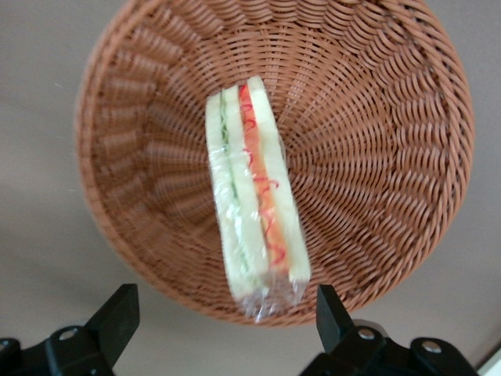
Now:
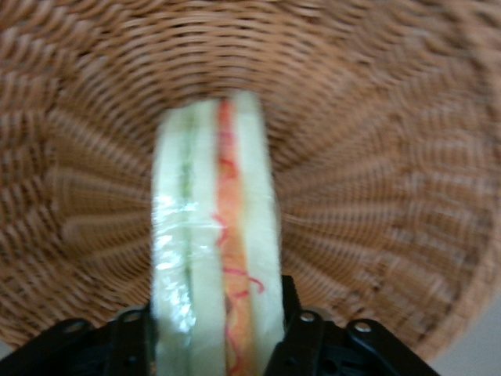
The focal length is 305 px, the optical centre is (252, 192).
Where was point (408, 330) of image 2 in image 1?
[403, 243]
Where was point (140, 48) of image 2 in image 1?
[207, 58]
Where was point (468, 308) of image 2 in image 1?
[442, 218]
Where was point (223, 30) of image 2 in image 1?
[260, 42]
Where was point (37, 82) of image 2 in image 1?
[146, 86]
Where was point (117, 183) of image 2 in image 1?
[190, 152]
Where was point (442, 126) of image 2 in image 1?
[411, 92]
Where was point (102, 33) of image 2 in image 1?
[184, 51]
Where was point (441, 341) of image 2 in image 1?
[426, 246]
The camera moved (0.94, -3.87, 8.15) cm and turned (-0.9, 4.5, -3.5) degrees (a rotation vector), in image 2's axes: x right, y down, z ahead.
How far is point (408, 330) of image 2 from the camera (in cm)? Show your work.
Match in image 1: (403, 243)
Lens distortion: small
Corrected for the turn = (403, 243) rotated by (0.9, -4.5, 3.5) degrees = (371, 245)
Disparity in y = 245 - 330 = -85 px
Pixels from centre = 245 - 192 = 53 px
Depth = (focal length * move down - pixels from centre * move ahead) / disparity = (305 * (-3.87) - 53 * 8.15) / (-85) = (-1180.35 - 431.95) / (-85) = -1612.3 / (-85) = 19.0 cm
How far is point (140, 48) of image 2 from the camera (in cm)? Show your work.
Match in image 1: (207, 58)
Lens distortion: small
Corrected for the turn = (207, 58) rotated by (0.9, -4.5, 3.5) degrees = (190, 47)
Disparity in x = 190 - 140 = 50 px
Pixels from centre = 190 - 252 = -62 px
Depth = (focal length * move right - pixels from centre * move ahead) / disparity = (305 * 0.94 - (-62) * 8.15) / 50 = (286.7 - (-505.3)) / 50 = 792 / 50 = 15.8 cm
